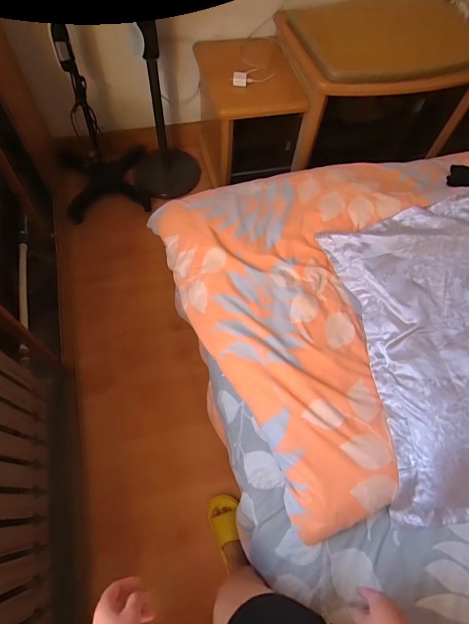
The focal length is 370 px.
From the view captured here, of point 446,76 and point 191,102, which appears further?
point 191,102

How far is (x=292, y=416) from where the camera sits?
78.1 centimetres

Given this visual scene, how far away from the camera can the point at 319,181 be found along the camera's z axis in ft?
3.59

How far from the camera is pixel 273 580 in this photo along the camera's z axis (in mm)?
766

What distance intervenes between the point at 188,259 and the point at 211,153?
1111 millimetres

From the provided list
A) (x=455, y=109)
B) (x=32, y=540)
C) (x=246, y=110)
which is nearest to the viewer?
(x=32, y=540)

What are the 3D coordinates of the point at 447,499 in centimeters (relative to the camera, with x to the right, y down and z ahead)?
(42.9, 37.9, 73.6)

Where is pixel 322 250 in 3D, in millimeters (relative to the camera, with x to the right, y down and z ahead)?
(230, -161, 950)

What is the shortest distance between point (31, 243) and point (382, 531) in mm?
1510

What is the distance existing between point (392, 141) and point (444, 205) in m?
0.91

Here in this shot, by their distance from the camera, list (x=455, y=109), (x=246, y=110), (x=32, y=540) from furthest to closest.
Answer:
(x=455, y=109), (x=246, y=110), (x=32, y=540)

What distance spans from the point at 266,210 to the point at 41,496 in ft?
3.34

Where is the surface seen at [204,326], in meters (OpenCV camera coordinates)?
(-0.075, 0.038, 0.919)

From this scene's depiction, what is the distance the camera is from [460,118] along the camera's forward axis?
1.68 m

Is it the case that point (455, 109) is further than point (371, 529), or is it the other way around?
point (455, 109)

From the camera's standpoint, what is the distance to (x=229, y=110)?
1.35 meters

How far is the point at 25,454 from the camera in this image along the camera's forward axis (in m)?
1.00

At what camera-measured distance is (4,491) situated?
84.9cm

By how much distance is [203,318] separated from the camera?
921 mm

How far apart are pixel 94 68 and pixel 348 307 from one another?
1.50m

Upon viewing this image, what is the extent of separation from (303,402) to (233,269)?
14.50 inches

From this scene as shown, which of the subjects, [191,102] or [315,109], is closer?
[315,109]

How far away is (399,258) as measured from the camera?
892mm
